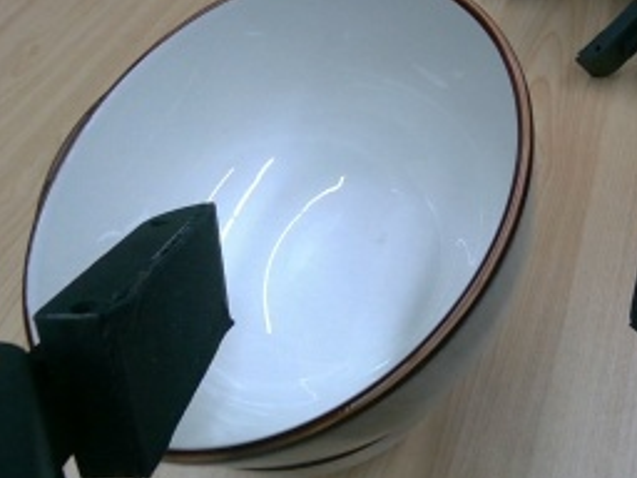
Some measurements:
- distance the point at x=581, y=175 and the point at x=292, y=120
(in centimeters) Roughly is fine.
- 15 cm
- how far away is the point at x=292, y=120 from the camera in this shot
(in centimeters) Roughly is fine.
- 17 cm
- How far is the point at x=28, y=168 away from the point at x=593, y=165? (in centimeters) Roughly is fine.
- 29 cm
